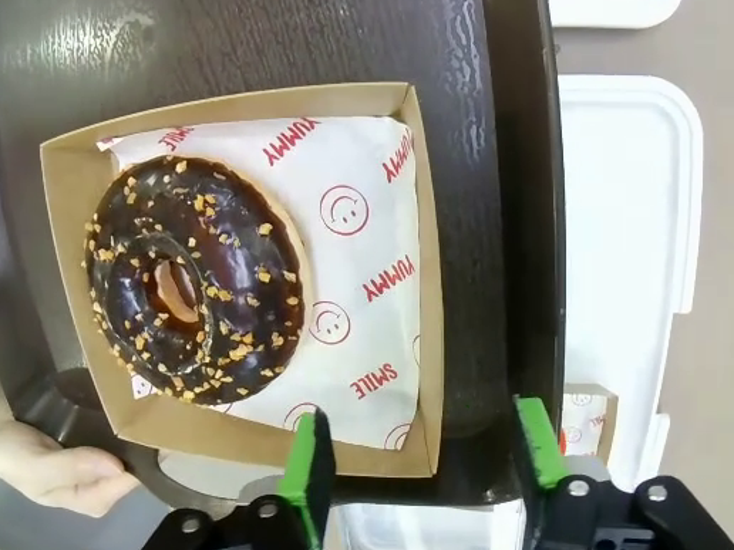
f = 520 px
Input: Which lies at a shorter distance from the camera: the spot at (610, 451) or the chocolate nut donut at (194, 293)?
Output: The chocolate nut donut at (194, 293).
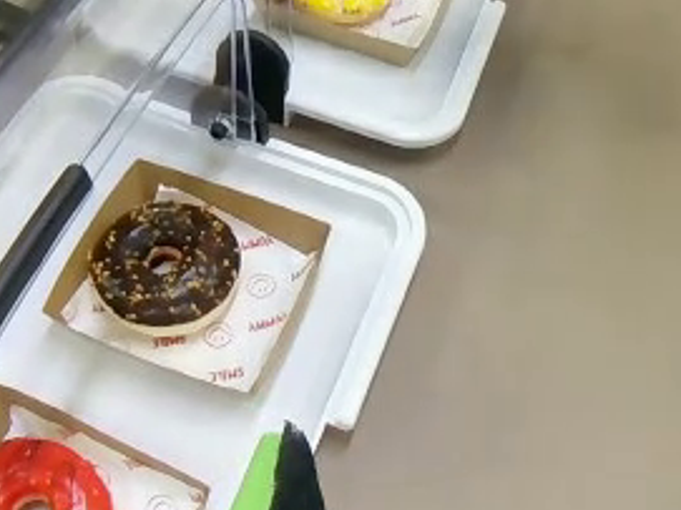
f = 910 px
Input: Which lies at a shorter distance from the camera: the spot at (3, 496) or the spot at (659, 207)?
Output: The spot at (3, 496).
